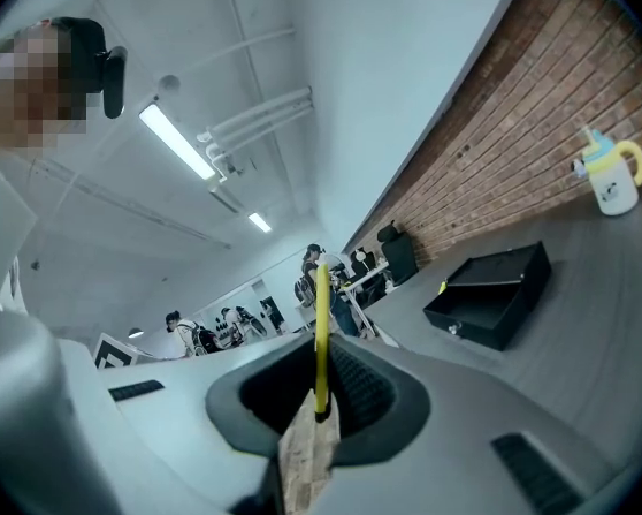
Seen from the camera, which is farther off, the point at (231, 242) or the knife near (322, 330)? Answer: the point at (231, 242)
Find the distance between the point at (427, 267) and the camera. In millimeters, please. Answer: approx. 939 mm
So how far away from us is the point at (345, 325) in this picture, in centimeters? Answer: approx. 233.5 cm
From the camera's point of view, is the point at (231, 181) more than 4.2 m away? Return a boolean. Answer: false
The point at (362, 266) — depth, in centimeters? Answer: approx. 246.3 cm
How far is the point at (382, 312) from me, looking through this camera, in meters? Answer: approx. 0.757 m
